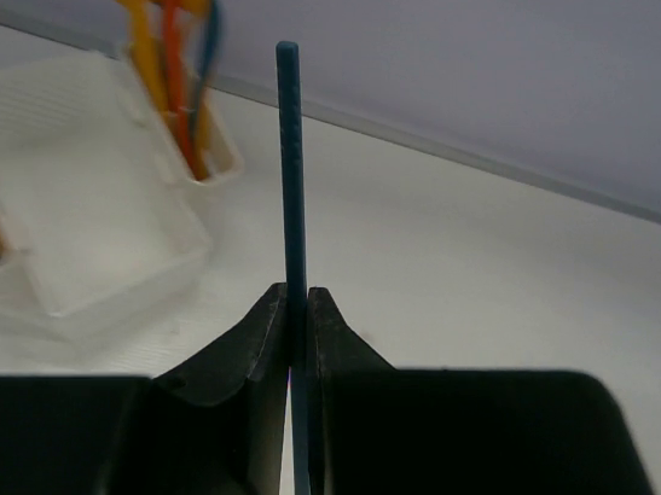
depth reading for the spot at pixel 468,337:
53.5 centimeters
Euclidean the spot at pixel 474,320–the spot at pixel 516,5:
33.1 centimeters
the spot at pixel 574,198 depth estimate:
69.5 centimeters
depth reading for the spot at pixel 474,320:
54.7 centimeters
